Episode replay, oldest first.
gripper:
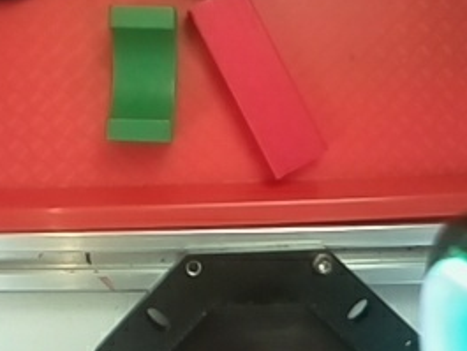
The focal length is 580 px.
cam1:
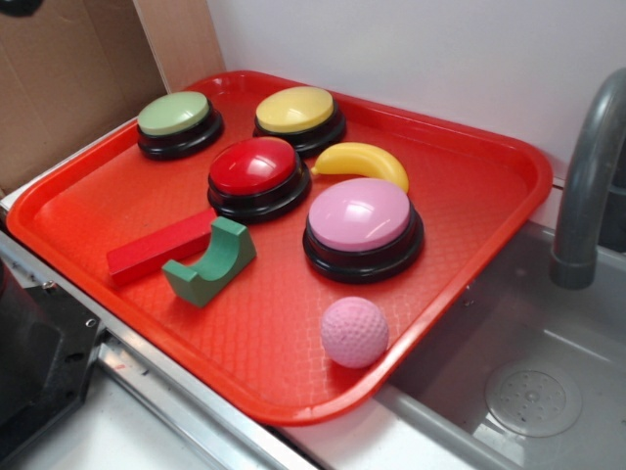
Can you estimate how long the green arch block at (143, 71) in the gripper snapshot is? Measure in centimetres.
6.0 cm
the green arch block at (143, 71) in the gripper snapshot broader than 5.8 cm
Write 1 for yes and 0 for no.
0
